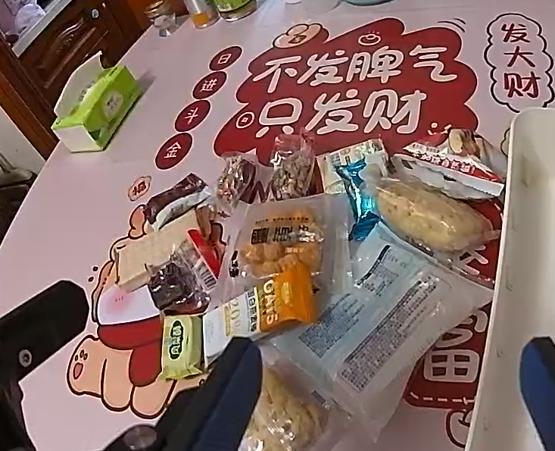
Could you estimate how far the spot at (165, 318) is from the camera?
Maybe 432 millimeters.

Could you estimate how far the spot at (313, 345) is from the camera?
Maybe 348 millimeters.

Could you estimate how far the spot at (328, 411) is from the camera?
Maybe 338 millimeters.

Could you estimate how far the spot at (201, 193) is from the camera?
Maybe 531 millimeters.

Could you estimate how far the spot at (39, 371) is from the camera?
Maybe 477 millimeters.

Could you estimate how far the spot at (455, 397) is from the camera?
Maybe 308 millimeters.

